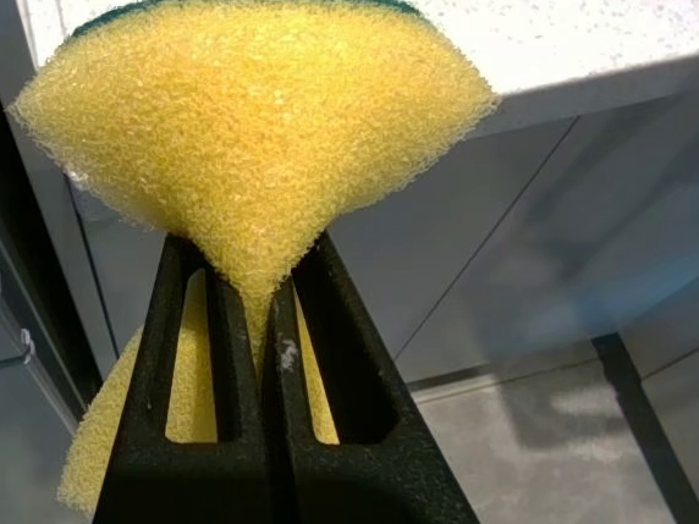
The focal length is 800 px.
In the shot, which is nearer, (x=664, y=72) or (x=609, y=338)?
(x=664, y=72)

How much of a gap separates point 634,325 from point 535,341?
15.9 centimetres

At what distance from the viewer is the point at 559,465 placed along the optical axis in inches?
48.70

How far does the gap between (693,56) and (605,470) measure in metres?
0.901

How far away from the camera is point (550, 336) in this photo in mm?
1099

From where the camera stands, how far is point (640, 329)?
1.165 metres

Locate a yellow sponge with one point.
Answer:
(251, 100)

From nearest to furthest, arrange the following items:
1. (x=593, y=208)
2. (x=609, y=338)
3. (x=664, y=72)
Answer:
(x=664, y=72) → (x=593, y=208) → (x=609, y=338)

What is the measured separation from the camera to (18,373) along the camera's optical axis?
15.26 inches

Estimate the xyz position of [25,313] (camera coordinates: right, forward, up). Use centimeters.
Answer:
(-15.6, 36.6, -2.5)

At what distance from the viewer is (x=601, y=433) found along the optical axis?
1266mm

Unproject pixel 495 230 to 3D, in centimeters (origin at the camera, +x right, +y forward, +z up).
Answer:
(10.8, 64.7, 2.5)

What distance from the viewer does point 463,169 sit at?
0.523 m

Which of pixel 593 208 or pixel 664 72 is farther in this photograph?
pixel 593 208

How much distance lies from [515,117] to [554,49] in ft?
0.132

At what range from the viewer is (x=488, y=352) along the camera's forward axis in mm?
1086

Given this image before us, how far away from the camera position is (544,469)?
1230 millimetres

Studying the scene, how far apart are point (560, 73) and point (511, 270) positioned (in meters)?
0.350
